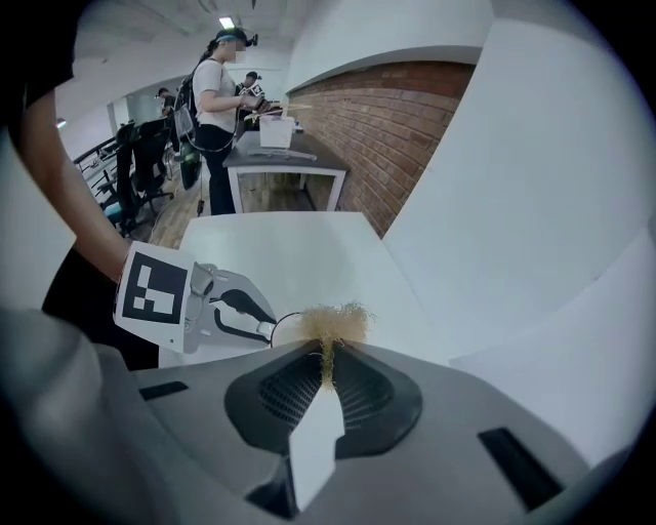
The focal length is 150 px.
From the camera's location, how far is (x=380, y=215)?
2.544ft

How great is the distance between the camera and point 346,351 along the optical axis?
8.9 cm

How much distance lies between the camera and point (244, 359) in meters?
0.068

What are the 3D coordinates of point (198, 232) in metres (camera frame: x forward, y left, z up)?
(0.343, 0.358, 0.080)

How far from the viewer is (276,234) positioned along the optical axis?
0.408m

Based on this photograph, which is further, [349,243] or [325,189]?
[325,189]

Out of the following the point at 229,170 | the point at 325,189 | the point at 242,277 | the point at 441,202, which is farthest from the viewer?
the point at 325,189

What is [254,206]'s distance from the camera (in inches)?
64.29

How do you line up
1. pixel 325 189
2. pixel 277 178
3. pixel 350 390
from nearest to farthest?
pixel 350 390 → pixel 325 189 → pixel 277 178

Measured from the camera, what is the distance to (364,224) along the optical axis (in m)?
0.540

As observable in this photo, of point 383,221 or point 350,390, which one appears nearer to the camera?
point 350,390

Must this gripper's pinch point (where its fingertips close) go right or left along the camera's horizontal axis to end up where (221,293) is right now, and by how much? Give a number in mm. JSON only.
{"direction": "left", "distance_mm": 128}

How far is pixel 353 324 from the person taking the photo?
11.2 centimetres

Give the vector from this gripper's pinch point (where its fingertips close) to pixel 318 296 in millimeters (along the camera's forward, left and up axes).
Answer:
(225, 19, -23)

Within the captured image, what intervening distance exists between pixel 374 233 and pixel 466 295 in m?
0.339

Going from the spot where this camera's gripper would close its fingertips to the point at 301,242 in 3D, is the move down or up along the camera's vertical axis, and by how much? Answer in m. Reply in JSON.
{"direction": "up", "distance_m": 0.105}

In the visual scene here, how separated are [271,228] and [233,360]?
0.400 m

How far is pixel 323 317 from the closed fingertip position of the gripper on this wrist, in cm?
1.3

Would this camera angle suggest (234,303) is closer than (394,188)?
Yes

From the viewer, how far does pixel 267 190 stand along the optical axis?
1870 mm

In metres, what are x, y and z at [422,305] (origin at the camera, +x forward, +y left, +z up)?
(0.372, -0.249, -0.116)

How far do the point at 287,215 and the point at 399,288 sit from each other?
394mm

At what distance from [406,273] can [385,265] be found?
65 millimetres

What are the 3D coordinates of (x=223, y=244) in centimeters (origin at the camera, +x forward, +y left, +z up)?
(34.4, 26.7, 4.3)

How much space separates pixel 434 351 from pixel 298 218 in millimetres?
523

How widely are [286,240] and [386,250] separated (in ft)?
1.019

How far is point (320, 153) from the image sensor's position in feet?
3.434
